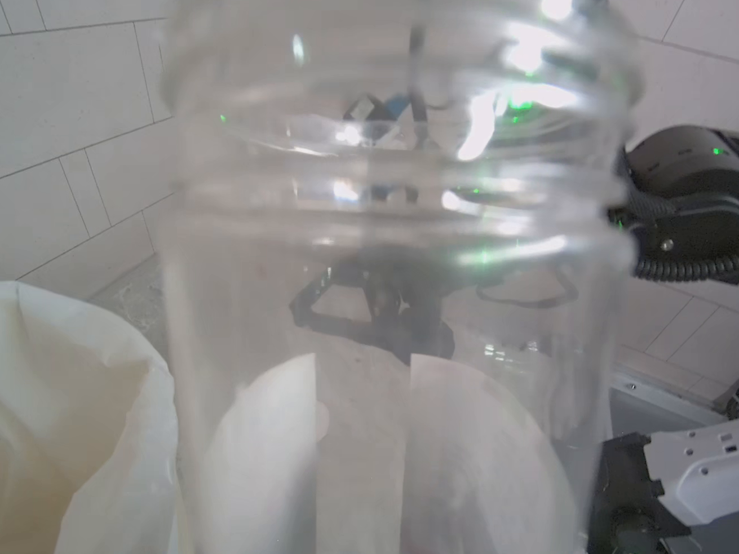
Prompt: What distance separates pixel 733,223 from the camera? Roughly is fine.
Response: 7 inches.

Prompt: Is it the case that pixel 596,532 is closer to the camera than pixel 49,315?
Response: No.

Prompt: What's the length of the vector from pixel 49,315 to pixel 75,105? Roughly is fine.
Response: 17 inches.

Prompt: Nearer to camera: pixel 14,218, or pixel 163,171?
Response: Pixel 14,218.

Prompt: What's the depth to pixel 152,163? Roughly is fine.
Response: 26 inches.

Prompt: distance camera pixel 75,105
Roughly is fine.
Response: 20 inches.

